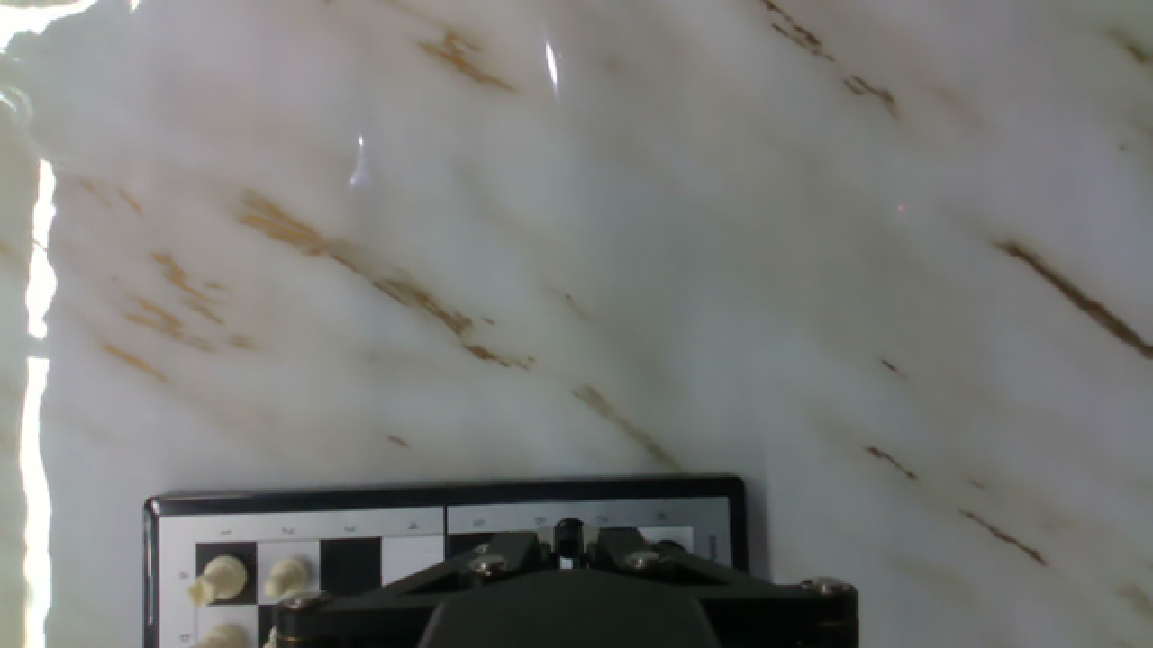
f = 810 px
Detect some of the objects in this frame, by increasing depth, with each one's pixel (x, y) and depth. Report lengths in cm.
- white chess piece: [287, 576], 29.0 cm
- white chess piece: [224, 576], 29.0 cm
- black and white chessboard: [363, 540], 29.7 cm

